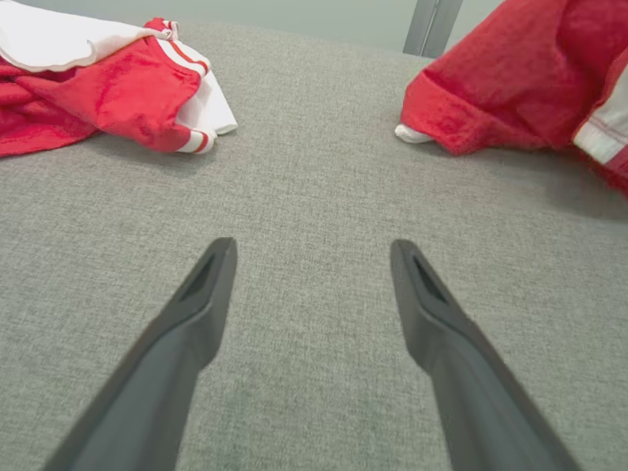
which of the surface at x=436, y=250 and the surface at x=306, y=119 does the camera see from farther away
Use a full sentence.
Checking the surface at x=436, y=250 against the surface at x=306, y=119, the farther from the camera turns out to be the surface at x=306, y=119.
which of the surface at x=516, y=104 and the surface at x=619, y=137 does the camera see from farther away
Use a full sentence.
Checking the surface at x=516, y=104 against the surface at x=619, y=137, the farther from the camera turns out to be the surface at x=516, y=104.
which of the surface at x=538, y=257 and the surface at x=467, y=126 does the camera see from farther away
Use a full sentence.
Checking the surface at x=538, y=257 against the surface at x=467, y=126, the farther from the camera turns out to be the surface at x=467, y=126.
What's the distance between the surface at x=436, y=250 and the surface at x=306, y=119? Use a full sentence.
The distance of the surface at x=436, y=250 from the surface at x=306, y=119 is about 128 mm.
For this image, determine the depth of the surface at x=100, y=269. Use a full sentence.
The distance from the camera to the surface at x=100, y=269 is 167 mm.
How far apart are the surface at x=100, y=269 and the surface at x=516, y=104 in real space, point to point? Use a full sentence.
The direct distance between the surface at x=100, y=269 and the surface at x=516, y=104 works out to 249 mm.
